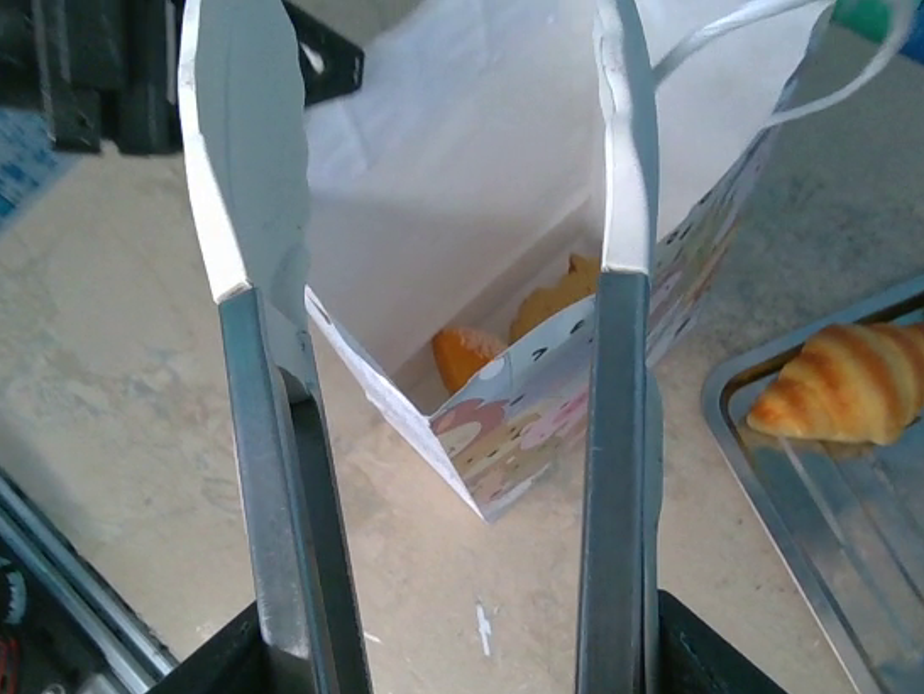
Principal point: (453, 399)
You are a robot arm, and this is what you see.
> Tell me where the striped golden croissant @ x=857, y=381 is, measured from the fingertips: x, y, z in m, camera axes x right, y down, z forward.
(0.247, -0.043, 0.310)
